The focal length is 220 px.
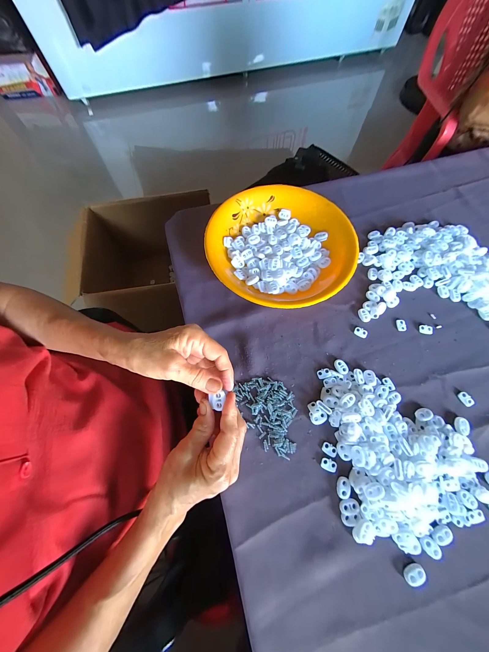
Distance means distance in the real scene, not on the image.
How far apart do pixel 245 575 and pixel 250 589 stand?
0.041ft

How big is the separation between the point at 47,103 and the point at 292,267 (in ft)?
8.738

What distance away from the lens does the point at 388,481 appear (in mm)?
259

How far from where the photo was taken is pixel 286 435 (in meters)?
0.289

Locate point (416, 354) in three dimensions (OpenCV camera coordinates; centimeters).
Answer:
(25.8, 4.3, 33.6)

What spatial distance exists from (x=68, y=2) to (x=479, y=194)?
86.99 inches

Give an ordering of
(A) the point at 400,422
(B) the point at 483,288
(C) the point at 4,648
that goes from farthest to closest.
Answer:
(B) the point at 483,288, (A) the point at 400,422, (C) the point at 4,648

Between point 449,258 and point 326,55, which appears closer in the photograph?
point 449,258

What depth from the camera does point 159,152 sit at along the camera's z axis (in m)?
2.060

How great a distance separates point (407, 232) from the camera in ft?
1.337

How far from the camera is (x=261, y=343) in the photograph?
335mm

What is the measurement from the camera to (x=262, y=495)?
10.56 inches

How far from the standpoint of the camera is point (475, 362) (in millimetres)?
330

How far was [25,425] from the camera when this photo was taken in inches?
7.97

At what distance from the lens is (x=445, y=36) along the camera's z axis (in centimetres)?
63.9

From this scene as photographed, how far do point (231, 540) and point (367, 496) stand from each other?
0.164m

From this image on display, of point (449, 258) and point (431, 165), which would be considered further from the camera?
point (431, 165)

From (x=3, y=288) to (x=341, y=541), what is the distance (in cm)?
49.8

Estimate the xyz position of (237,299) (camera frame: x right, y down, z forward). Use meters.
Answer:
(-0.011, -0.043, 0.363)

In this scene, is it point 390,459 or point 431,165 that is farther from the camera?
point 431,165

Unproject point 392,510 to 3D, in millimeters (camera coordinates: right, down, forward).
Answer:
(167, 209, 252)

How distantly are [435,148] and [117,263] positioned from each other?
55.62 inches

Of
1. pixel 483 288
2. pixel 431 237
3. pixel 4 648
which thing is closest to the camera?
pixel 4 648
